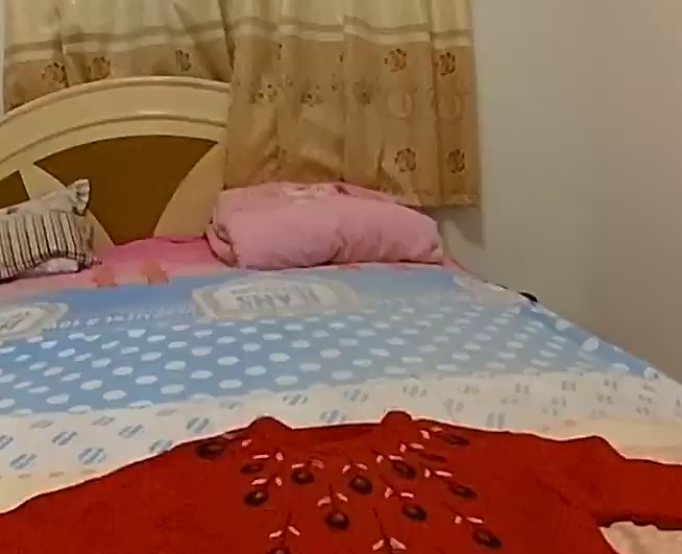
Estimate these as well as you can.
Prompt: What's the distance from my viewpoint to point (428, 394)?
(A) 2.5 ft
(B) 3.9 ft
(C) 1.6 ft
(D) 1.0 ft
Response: A

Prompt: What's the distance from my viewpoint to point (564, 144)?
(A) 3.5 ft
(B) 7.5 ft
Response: B

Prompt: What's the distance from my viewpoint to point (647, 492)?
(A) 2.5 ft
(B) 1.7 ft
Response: B

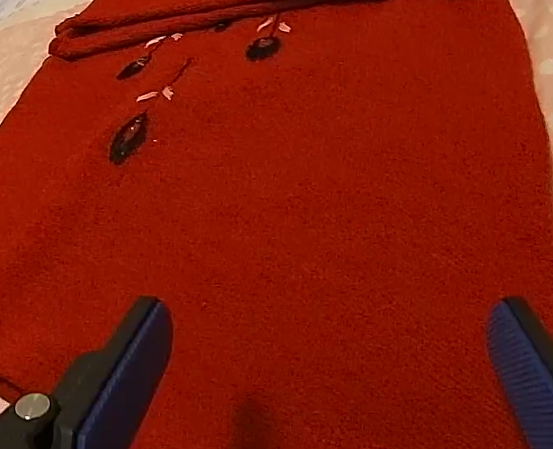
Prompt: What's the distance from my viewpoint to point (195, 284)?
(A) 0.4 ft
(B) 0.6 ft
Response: B

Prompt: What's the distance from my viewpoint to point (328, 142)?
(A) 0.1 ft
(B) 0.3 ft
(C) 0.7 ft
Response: C

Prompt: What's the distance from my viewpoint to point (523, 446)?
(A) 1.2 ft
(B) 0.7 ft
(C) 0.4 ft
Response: C

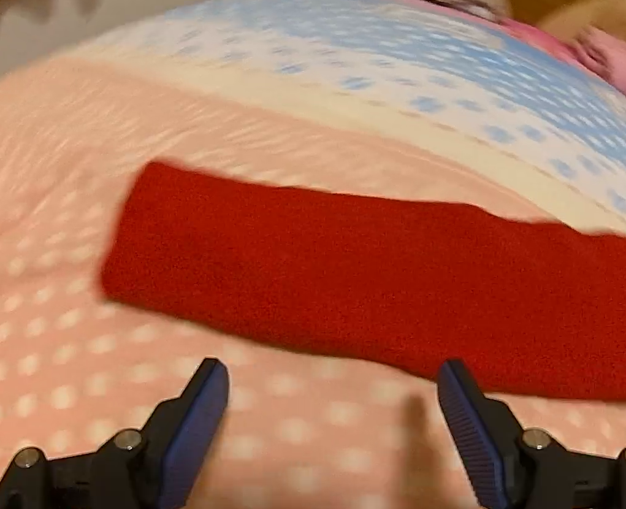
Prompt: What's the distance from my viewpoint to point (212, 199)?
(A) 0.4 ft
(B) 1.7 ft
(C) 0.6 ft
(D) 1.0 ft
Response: C

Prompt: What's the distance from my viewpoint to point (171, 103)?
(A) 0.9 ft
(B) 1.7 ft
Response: A

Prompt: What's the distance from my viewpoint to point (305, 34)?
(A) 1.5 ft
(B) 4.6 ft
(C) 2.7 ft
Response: A

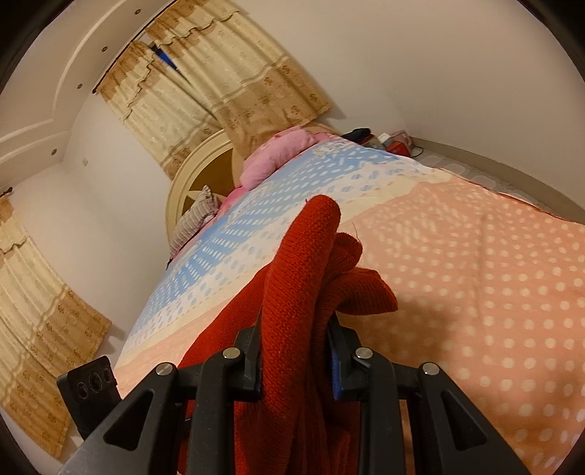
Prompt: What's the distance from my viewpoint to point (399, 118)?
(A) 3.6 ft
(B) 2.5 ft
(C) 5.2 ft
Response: C

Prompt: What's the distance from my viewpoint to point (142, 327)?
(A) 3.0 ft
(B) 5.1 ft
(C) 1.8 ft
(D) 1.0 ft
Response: A

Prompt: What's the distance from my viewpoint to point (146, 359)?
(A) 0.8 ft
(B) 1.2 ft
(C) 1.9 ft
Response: C

